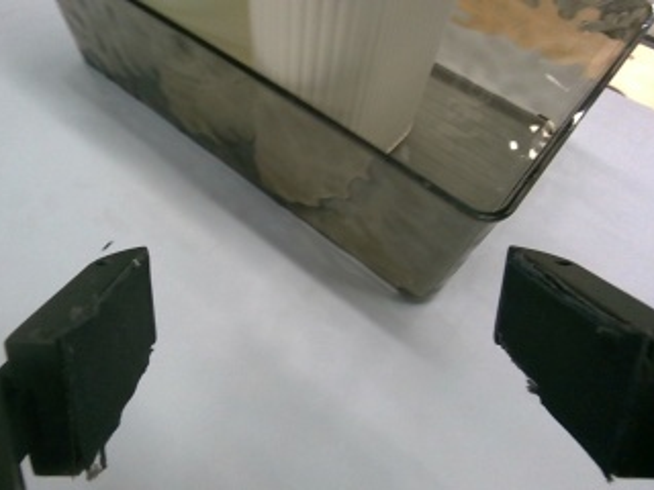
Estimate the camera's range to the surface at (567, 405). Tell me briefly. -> The z-distance from the camera to the surface at (567, 405) is 8.1 centimeters.
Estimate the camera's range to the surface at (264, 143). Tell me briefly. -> The z-distance from the camera to the surface at (264, 143) is 19.3 centimeters.
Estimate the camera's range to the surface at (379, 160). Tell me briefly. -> The z-distance from the camera to the surface at (379, 160) is 15.1 centimeters.
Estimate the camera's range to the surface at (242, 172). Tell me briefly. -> The z-distance from the camera to the surface at (242, 172) is 22.9 centimeters.
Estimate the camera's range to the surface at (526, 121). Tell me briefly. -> The z-distance from the camera to the surface at (526, 121) is 27.0 centimeters.
